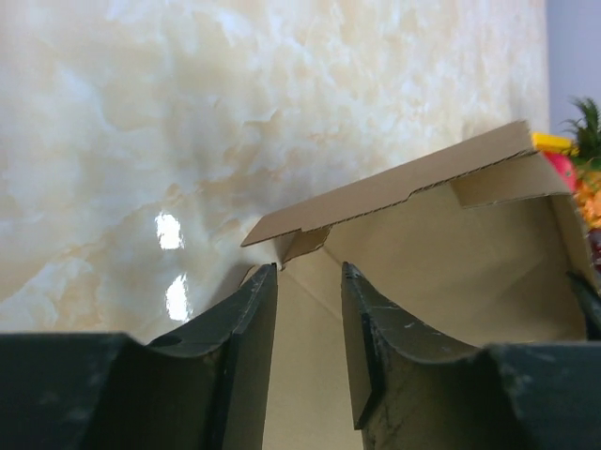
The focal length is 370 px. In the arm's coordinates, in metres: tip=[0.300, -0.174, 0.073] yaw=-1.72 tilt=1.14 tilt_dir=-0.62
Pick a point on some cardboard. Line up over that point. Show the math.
Cardboard: at (468, 233)
Spot straight below the gripper: (228, 268)
Offset right in the image ≈ 0.104 m
Offset up in the image ≈ 0.019 m
Image right, in the arm's axes = (cos(yaw), sin(yaw)) = (cos(-1.72), sin(-1.72)) = (-0.149, -0.989)
Image up, in the arm's axes = (-sin(yaw), cos(yaw)) = (0.989, -0.149)
Move = offset right * image right + offset up * image up = 0.104 * (-0.149, -0.989) + 0.019 * (0.989, -0.149) = (0.003, -0.106) m
Target = tip + move = (0.300, -0.174) + (0.003, -0.106) = (0.303, -0.280) m
Distance to move = sqrt(0.003^2 + (-0.106)^2) = 0.106 m
Lined up before the move (within 0.02 m)? 0.106 >= 0.02, so no
